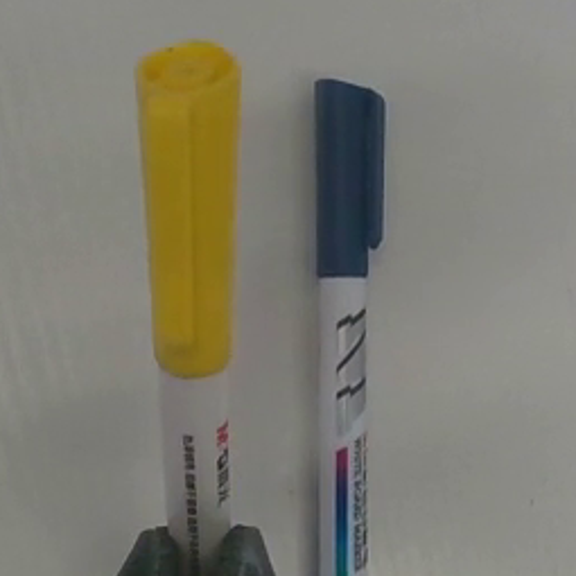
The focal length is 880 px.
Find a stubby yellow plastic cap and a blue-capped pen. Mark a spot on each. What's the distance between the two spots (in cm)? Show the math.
Stubby yellow plastic cap: pixel (188, 84), depth ≈ 9.6 cm
Blue-capped pen: pixel (348, 109), depth ≈ 18.0 cm
Difference in the image plane ≈ 3.6 cm
Depth difference = 18.0 - 9.6 = 8.4 cm
Total distance = sqrt(difference in the image plane^2 + depth difference^2) = sqrt(3.6^2 + 8.4^2) = 9.1 cm
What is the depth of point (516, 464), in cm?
20.7
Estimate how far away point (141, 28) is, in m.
0.18
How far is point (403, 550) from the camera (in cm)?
20.1
